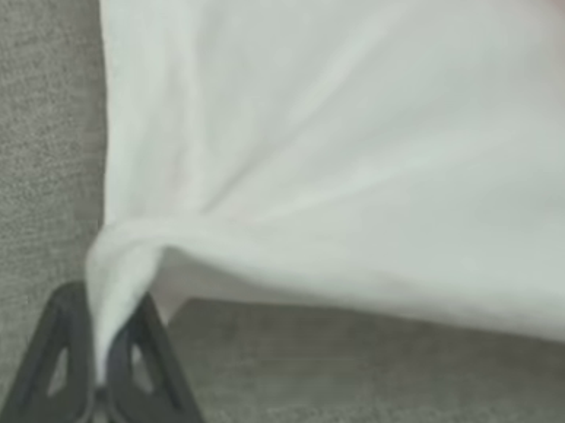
distance from camera to the spot at (232, 54) in mm? Roughly is fine.
150
How far are the spot at (232, 54) and the spot at (221, 101) from each other in mm? Roughly is fine.
11
Determine whether the spot at (97, 34) is located at a distance greater than 90 millimeters from the camera. Reply YES or NO.
YES
How much distance separates the camera from the spot at (539, 225) in mm? Roughly is fine.
156
How far is the spot at (92, 133) from where the picture was taken in mm? Roughly is fine.
136
please estimate depth for the spot at (221, 101)
Report lengths in mm. Roughly is fine.
145
what is distance of the spot at (403, 372) to the camera
Report lengths in mm. Roughly is fine.
138
